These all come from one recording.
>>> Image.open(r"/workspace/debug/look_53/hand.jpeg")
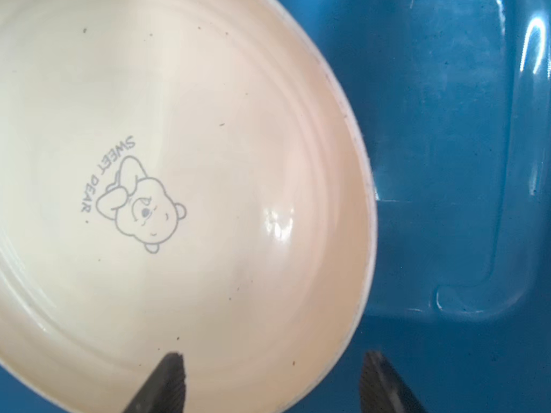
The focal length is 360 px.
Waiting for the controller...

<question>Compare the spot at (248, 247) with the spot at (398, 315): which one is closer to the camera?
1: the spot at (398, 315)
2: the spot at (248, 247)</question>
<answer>2</answer>
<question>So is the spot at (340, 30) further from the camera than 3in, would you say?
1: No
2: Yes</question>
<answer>2</answer>
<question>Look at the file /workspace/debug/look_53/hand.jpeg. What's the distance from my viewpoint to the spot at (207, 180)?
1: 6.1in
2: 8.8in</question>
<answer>1</answer>
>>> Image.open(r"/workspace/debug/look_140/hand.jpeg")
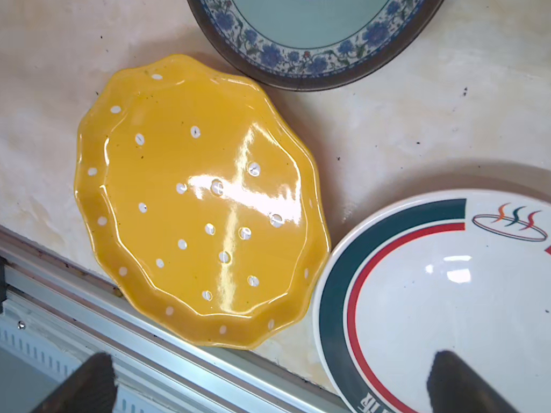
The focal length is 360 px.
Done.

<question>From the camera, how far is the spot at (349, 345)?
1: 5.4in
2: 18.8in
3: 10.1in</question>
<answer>3</answer>
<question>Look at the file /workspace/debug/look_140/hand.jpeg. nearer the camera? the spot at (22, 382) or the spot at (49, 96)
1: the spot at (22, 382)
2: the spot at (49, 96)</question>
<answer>2</answer>
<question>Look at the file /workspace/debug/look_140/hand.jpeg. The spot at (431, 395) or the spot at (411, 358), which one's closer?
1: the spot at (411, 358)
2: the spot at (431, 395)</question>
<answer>2</answer>
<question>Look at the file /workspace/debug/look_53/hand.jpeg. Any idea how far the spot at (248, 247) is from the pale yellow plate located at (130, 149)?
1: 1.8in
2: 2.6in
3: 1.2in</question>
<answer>2</answer>
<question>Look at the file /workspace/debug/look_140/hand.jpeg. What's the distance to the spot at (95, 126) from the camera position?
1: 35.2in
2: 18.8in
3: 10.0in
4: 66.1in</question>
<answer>3</answer>
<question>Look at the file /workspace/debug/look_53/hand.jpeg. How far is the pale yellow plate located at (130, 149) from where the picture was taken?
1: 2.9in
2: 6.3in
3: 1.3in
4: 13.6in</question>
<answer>2</answer>
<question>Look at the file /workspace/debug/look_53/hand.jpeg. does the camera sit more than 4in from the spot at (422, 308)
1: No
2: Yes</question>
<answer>2</answer>
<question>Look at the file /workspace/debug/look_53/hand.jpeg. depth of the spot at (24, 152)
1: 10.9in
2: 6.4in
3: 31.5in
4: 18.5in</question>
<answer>2</answer>
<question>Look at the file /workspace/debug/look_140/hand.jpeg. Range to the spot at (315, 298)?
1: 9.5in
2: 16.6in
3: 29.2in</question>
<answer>1</answer>
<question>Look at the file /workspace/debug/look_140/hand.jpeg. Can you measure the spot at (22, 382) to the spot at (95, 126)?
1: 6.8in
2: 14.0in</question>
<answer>2</answer>
